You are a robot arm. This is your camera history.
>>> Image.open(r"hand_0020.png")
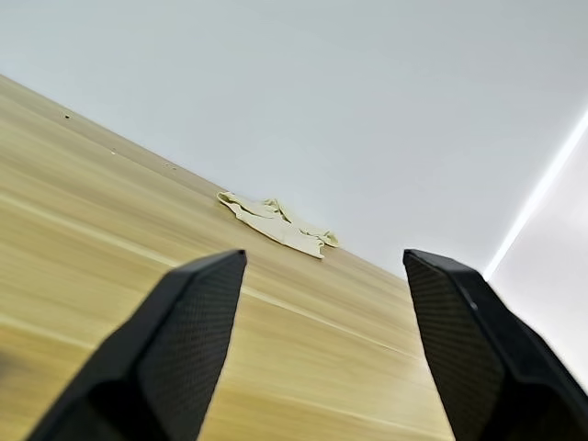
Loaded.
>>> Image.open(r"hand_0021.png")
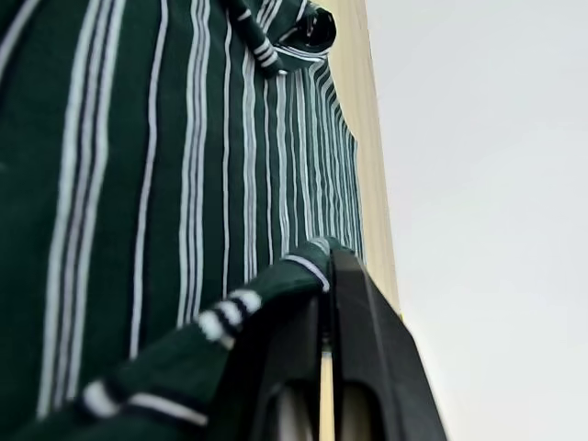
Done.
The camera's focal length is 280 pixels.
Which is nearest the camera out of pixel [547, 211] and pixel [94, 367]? Pixel [94, 367].
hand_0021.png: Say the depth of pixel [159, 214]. 11.1 cm.
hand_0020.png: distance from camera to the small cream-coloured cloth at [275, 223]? 56.5 cm.
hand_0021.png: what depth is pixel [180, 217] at 12.0 cm.
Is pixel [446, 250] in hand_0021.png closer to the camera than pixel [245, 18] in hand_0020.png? No.
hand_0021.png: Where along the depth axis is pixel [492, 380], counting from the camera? 57.0 cm.
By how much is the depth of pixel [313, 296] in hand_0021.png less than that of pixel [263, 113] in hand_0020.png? 47.8 cm.
